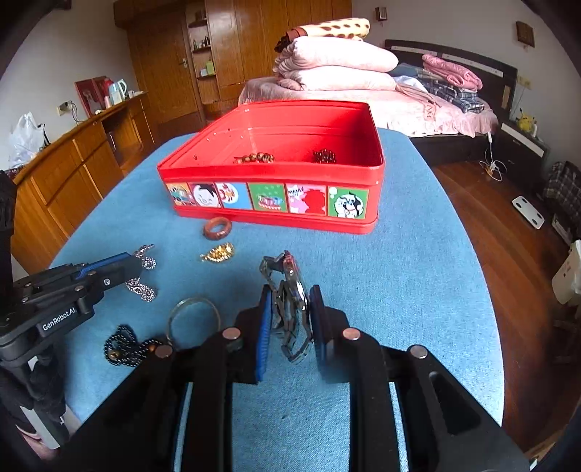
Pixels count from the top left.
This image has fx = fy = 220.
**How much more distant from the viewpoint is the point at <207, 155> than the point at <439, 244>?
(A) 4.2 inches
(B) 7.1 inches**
(A)

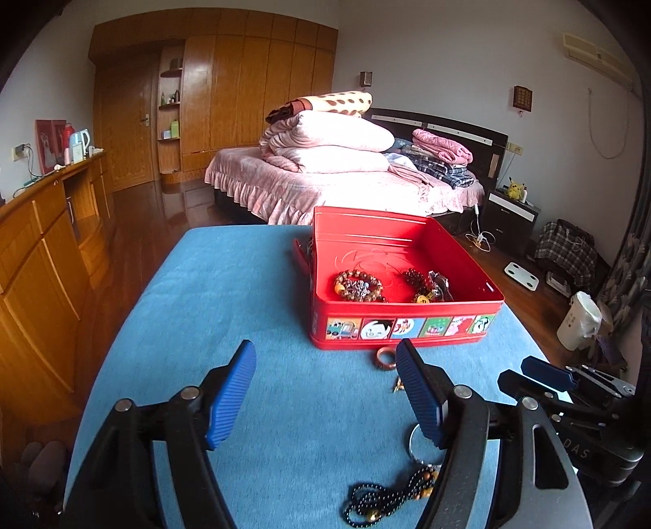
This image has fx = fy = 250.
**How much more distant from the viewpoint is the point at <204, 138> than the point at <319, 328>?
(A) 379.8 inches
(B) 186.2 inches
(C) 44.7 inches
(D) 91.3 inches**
(D)

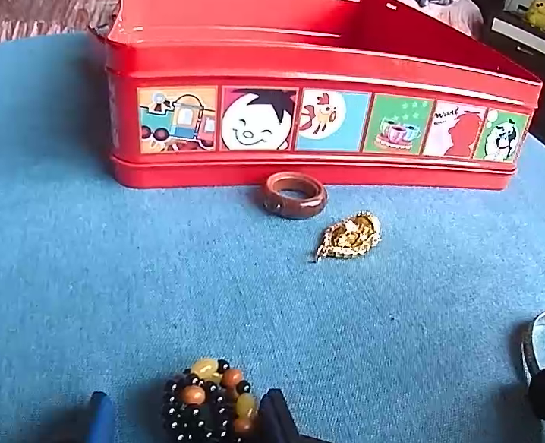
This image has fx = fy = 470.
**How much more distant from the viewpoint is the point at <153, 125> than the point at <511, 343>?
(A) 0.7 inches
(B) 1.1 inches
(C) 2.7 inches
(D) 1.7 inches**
(B)

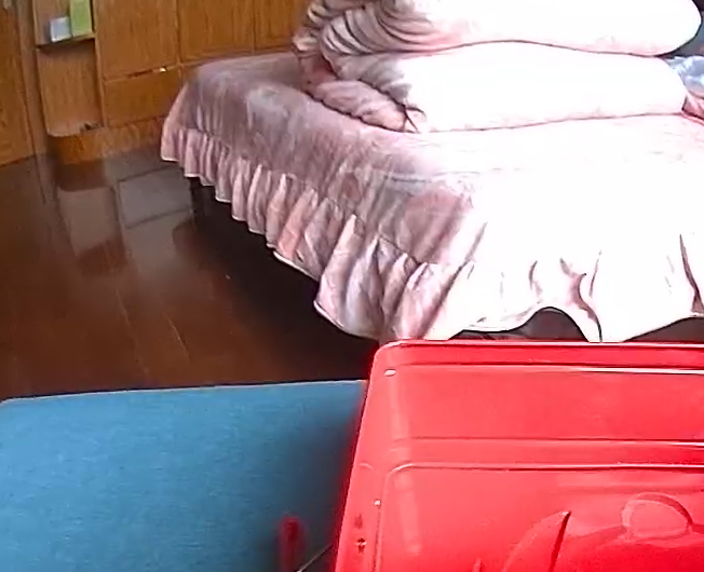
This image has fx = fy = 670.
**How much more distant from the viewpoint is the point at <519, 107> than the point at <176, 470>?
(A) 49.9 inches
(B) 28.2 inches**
(B)

